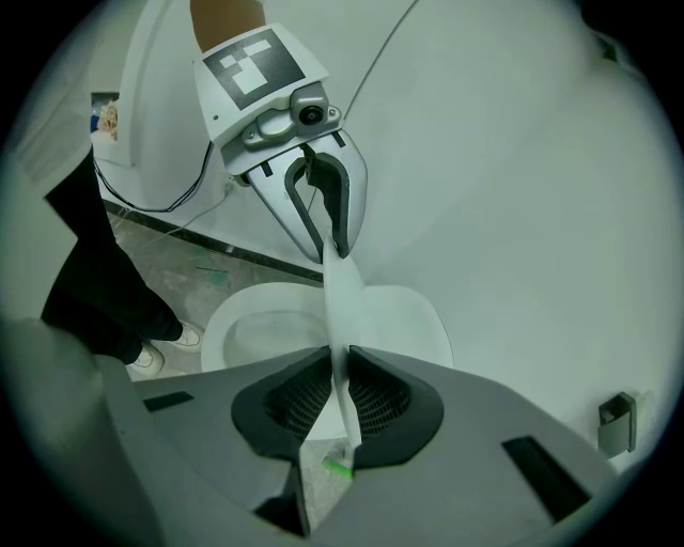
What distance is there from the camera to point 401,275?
35.88 inches

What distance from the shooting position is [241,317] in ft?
1.08

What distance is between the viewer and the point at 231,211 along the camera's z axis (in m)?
0.59

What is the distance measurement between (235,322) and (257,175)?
33.3 centimetres

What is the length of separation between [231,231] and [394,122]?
2.667 ft

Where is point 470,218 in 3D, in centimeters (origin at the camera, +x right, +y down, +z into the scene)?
(61.0, -24.1, 62.8)

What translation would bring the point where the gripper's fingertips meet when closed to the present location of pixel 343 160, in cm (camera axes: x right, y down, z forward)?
(0.8, -14.7, 1.8)

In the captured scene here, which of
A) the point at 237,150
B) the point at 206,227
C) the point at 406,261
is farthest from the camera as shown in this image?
the point at 406,261

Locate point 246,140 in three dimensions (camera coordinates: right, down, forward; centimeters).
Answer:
(-7.1, -9.5, 9.0)

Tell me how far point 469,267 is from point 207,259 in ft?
4.07

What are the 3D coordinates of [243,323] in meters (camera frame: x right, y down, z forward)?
(-0.258, 0.141, 0.372)

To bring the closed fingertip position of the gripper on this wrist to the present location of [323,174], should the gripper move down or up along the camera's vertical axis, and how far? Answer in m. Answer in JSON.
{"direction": "up", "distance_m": 0.149}

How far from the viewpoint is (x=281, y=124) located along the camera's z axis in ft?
0.30

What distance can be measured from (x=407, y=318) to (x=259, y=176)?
480 millimetres

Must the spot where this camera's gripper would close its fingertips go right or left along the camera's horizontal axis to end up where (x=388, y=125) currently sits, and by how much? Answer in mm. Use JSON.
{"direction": "right", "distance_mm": 168}

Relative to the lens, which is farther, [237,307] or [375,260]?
[375,260]

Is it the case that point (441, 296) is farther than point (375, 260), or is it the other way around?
point (375, 260)

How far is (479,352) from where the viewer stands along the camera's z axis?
467mm

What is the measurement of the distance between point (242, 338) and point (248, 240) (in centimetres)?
52.8

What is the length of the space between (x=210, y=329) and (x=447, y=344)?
0.56 m

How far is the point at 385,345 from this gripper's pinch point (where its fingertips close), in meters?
0.40

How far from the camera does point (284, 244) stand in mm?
797

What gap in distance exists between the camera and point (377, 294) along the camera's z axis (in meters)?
0.51

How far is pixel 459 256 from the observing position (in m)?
0.65

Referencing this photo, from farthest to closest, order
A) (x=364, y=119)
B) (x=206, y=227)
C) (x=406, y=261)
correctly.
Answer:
(x=406, y=261), (x=206, y=227), (x=364, y=119)

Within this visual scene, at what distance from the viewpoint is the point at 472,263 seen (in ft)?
1.93

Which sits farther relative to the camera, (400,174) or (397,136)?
(400,174)
